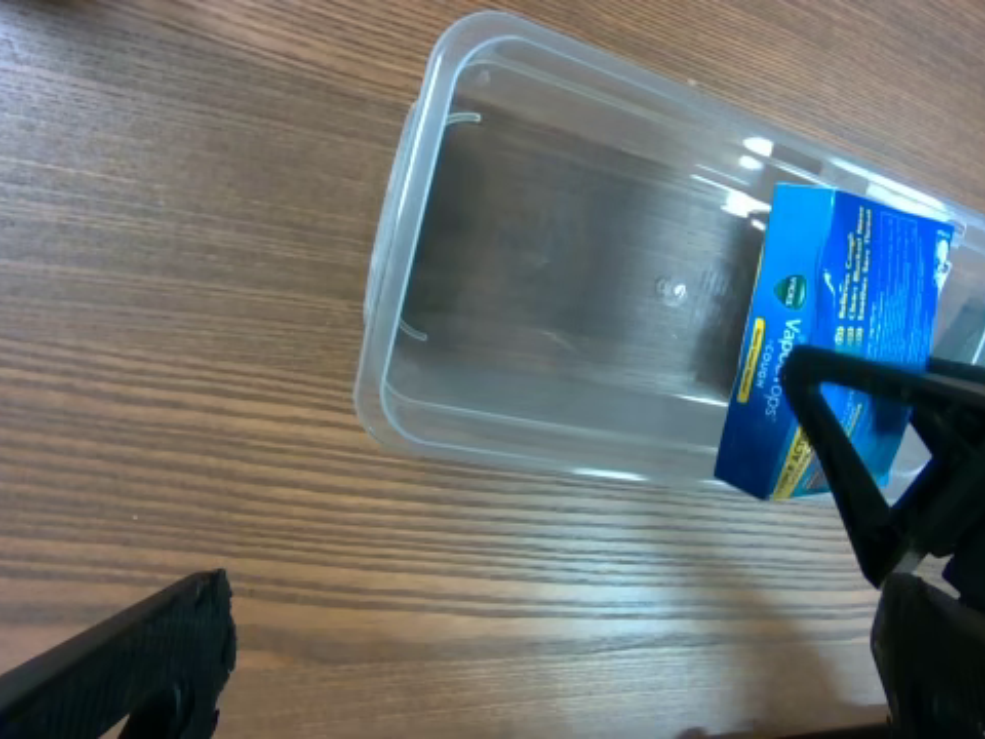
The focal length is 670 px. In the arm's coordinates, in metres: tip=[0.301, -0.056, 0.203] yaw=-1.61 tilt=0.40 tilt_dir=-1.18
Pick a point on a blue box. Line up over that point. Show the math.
Blue box: pixel (854, 255)
Spot straight below the gripper: (376, 311)
Error right in the picture ~ 0.148 m
Error up in the picture ~ 0.034 m
Picture right, in the arm's axes = (cos(yaw), sin(yaw)) = (cos(-1.61), sin(-1.61)) = (-0.039, -0.999)
Picture up, in the arm's axes = (-sin(yaw), cos(yaw)) = (0.999, -0.039)
Move = error right * picture right + error up * picture up = 0.148 * (-0.039, -0.999) + 0.034 * (0.999, -0.039) = (0.028, -0.149) m
Goal = tip + move = (0.301, -0.056) + (0.028, -0.149) = (0.329, -0.205) m
Distance to move = sqrt(0.028**2 + (-0.149)**2) = 0.152 m
Lined up before the move (within 0.02 m)? 0.152 >= 0.02, so no
